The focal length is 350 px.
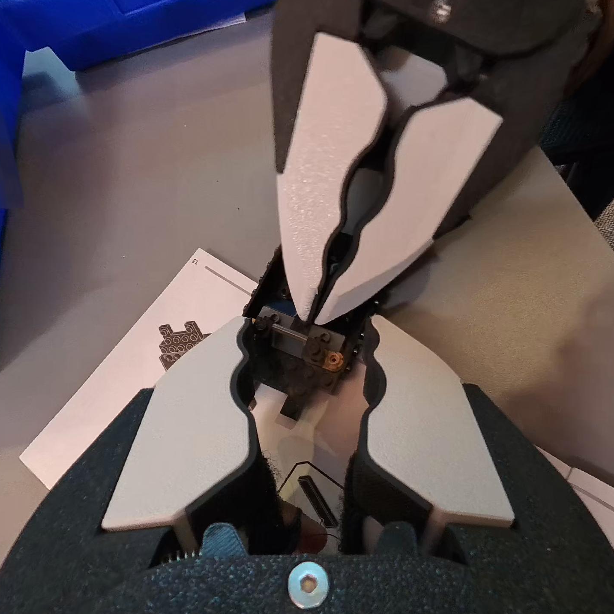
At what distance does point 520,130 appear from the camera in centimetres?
11.7

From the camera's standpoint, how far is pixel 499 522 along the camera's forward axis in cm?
5.7

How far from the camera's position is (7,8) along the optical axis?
0.736 ft

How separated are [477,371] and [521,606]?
0.110 meters

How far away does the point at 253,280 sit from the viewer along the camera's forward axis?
0.177 metres

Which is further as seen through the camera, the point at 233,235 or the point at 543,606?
the point at 233,235

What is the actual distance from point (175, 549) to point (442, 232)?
0.122 metres

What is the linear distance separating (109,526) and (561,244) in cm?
19.7

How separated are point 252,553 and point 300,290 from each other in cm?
9.3

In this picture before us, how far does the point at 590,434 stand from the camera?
0.126 m

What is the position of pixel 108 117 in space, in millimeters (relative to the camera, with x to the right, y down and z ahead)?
(-133, -124, 249)

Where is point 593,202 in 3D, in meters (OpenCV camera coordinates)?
(0.277, -0.098, 0.346)

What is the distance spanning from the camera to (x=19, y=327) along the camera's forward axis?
185 mm

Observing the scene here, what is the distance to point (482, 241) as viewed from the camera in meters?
0.169

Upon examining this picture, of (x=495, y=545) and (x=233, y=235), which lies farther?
(x=233, y=235)

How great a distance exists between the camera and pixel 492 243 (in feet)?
0.552

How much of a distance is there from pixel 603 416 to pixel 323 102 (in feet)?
0.503

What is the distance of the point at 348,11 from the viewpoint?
4.41 inches

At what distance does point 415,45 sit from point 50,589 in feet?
0.537

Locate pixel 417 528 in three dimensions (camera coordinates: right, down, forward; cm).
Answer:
(2.1, 4.2, 6.1)
